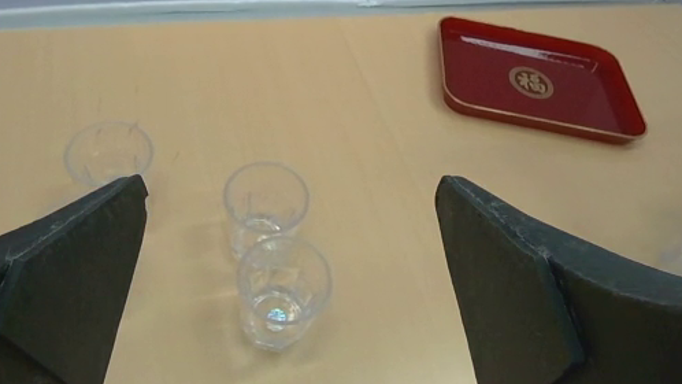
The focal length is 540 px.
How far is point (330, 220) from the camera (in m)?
0.471
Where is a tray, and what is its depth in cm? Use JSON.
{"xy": [541, 80], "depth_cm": 65.3}
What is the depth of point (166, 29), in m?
0.609
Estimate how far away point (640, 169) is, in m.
0.578
